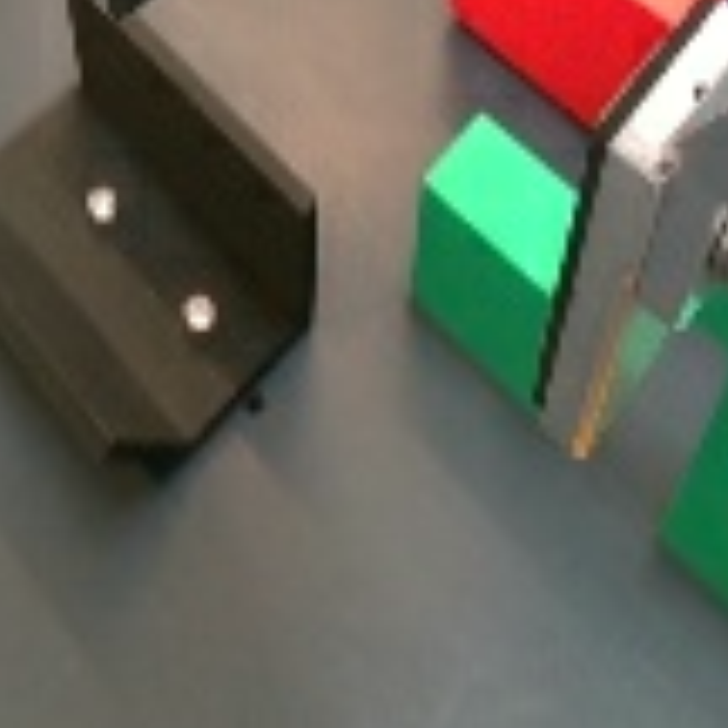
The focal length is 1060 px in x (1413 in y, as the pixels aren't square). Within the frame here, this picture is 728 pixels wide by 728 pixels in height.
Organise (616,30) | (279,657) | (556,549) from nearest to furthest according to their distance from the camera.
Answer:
(279,657), (556,549), (616,30)

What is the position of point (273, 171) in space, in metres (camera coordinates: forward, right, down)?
(0.321, -0.028, -0.044)

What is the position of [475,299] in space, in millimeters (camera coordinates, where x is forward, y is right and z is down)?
(340, 35, -15)

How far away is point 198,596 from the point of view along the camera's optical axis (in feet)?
1.024

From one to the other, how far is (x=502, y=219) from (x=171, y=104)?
111 mm

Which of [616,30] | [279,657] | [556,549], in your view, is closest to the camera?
[279,657]

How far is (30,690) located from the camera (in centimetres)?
29.6

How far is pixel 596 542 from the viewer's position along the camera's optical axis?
32.9cm

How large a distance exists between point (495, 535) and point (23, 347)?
0.149 meters

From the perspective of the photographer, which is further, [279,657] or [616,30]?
[616,30]

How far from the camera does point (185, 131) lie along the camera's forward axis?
0.345 meters

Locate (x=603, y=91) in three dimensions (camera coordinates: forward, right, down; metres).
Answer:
(0.388, 0.086, -0.074)

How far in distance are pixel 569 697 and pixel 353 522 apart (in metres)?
0.074

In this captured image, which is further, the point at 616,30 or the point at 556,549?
the point at 616,30

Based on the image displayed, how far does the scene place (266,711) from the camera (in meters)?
0.299

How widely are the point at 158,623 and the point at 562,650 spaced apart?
119mm

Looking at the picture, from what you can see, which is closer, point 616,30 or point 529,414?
point 529,414

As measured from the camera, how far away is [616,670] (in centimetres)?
31.2

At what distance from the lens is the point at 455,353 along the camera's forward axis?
0.356 meters

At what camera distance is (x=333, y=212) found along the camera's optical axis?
379 millimetres

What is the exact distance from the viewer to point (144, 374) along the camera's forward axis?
0.337m

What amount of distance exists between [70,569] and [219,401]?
2.39 inches
